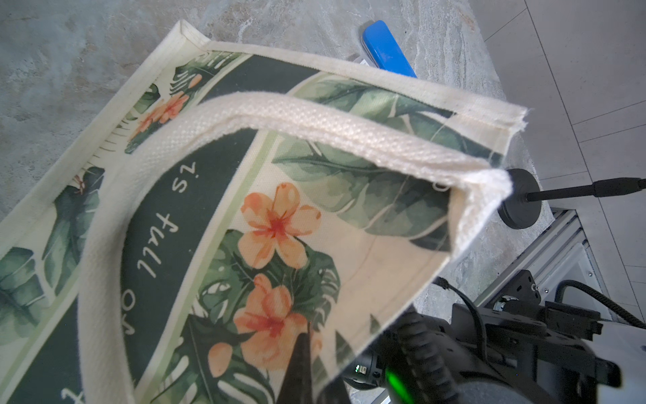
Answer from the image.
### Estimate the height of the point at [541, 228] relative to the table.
0 inches

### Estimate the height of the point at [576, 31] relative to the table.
4 inches

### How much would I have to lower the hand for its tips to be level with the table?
9 inches

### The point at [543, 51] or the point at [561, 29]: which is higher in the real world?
The point at [561, 29]

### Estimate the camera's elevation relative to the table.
12 inches

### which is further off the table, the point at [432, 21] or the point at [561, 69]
The point at [561, 69]

